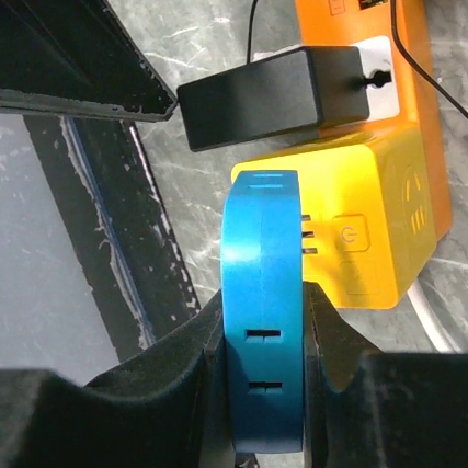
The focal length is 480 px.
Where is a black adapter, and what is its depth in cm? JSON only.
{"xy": [293, 92], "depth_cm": 17.9}
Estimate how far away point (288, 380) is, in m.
0.10
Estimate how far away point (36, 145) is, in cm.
38.9
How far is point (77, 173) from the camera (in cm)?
37.2
